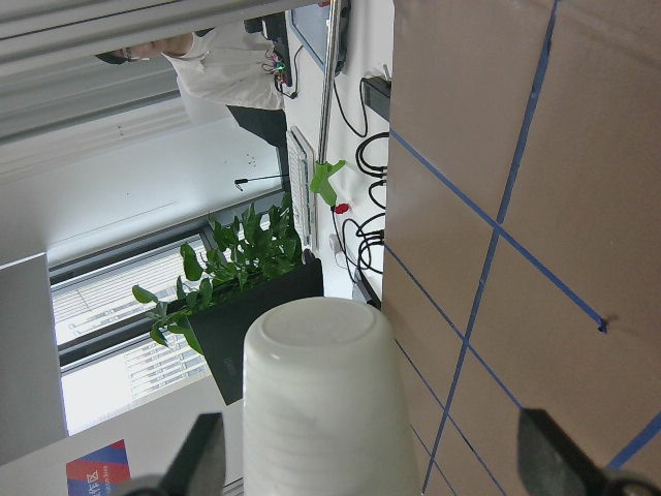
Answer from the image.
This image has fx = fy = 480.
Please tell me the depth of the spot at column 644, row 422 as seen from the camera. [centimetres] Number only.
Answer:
45.5
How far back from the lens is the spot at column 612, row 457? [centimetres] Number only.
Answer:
51.5
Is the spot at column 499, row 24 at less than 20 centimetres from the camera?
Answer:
No.
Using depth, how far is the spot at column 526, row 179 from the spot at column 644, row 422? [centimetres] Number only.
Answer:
25.8
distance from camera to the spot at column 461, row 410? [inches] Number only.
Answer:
32.8
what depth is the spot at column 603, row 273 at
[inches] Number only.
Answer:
17.2
